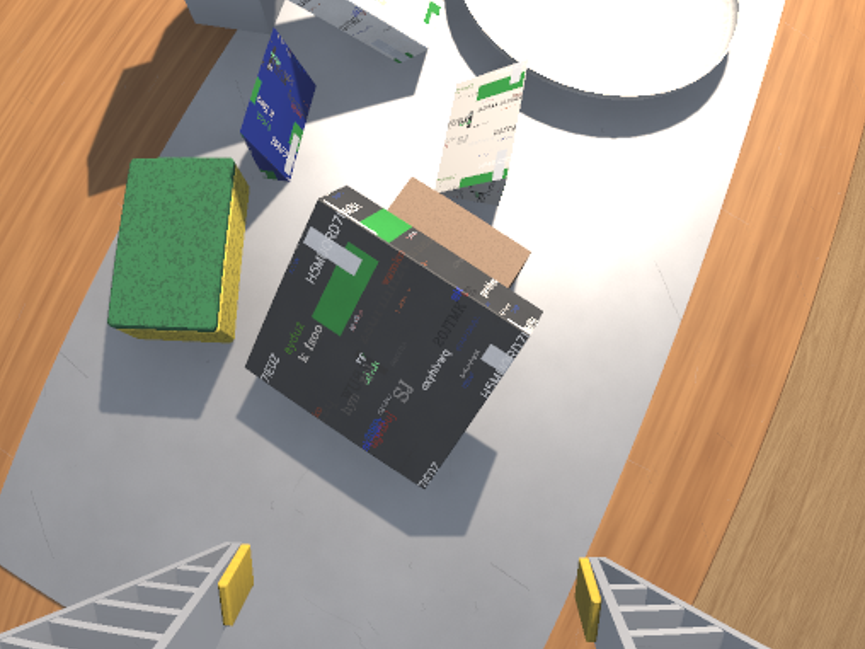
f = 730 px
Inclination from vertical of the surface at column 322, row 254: 52 deg
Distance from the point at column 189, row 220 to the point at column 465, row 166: 0.14m
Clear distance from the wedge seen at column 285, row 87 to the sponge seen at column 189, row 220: 0.01m
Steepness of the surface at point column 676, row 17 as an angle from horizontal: 0 deg
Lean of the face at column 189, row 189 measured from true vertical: 90 deg
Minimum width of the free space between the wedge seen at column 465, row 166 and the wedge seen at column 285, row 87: 0.08m
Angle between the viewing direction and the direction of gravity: 10 deg
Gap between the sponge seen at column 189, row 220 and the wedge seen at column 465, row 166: 0.10m
